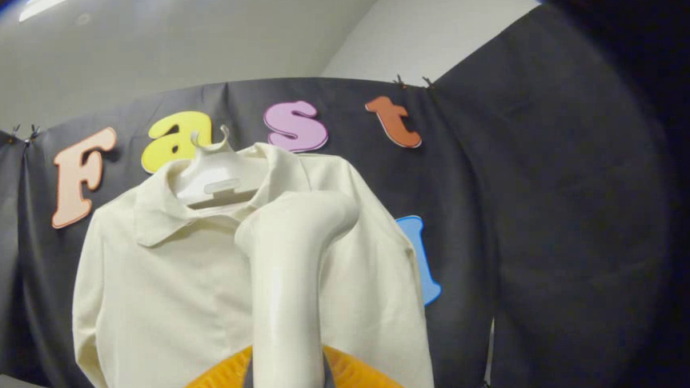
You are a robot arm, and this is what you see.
Q1. Tell me how far into the scene the cream collared shirt at pixel (166, 289) sits, measured from the camera.
(1) 13.5 centimeters
(2) 20.5 centimeters
A1. (2) 20.5 centimeters

Q2. Guess how far the white garment steamer at pixel (290, 297) is from the lens.
(1) 10.9 centimeters
(2) 5.9 centimeters
(3) 37.2 centimeters
(4) 20.1 centimeters
A2. (1) 10.9 centimeters

Q3. depth of pixel (352, 67)
(1) 818.4 centimeters
(2) 194.9 centimeters
(3) 314.5 centimeters
(4) 507.3 centimeters
A3. (2) 194.9 centimeters

Q4. Distance between the white garment steamer at pixel (290, 297) and the cream collared shirt at pixel (166, 289) please
(1) 40.7 centimeters
(2) 19.2 centimeters
A4. (2) 19.2 centimeters

Q5. Tell me the distance between pixel (163, 254) and pixel (351, 124).
(1) 132.1 centimeters
(2) 79.5 centimeters
A5. (2) 79.5 centimeters

Q6. Need to know the nearer one: pixel (163, 254) or pixel (351, 124).
(1) pixel (163, 254)
(2) pixel (351, 124)
A6. (1) pixel (163, 254)

Q7. So how far away from us is pixel (246, 52) in this picture?
(1) 296.1 centimeters
(2) 820.7 centimeters
(3) 177.9 centimeters
(4) 493.0 centimeters
A7. (3) 177.9 centimeters

